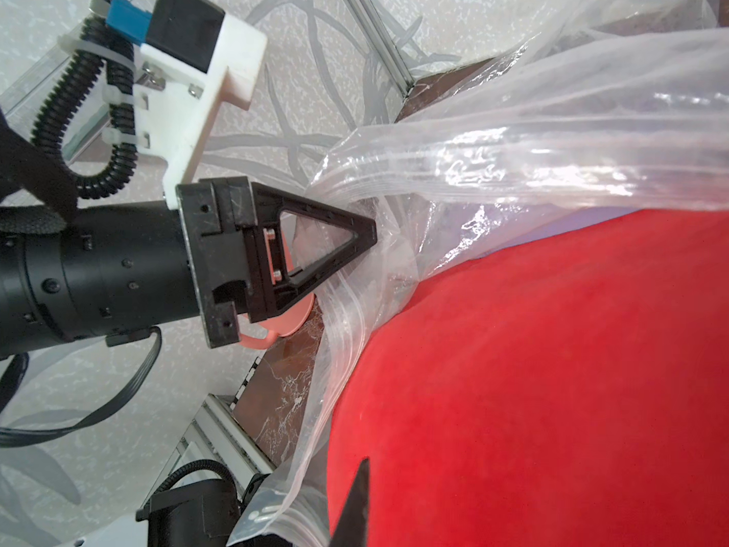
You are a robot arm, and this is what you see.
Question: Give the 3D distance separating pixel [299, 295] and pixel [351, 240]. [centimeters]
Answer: That's roughly 4.0 cm.

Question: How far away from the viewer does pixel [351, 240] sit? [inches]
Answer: Roughly 7.7 in from the viewpoint.

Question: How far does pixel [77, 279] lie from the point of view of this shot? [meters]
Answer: Depth: 0.164 m.

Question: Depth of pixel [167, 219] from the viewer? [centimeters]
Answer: It's roughly 17.5 cm from the lens.

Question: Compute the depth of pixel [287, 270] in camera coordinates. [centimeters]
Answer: Somewhere near 18.1 cm.

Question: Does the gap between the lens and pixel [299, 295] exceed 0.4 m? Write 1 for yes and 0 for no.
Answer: 0

